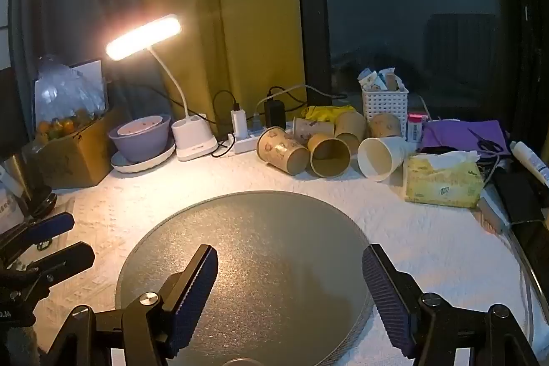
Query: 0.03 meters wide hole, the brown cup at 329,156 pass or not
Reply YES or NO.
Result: NO
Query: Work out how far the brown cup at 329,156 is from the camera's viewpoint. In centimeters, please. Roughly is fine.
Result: Along the camera's viewing axis, the brown cup at 329,156 is 46 centimeters out.
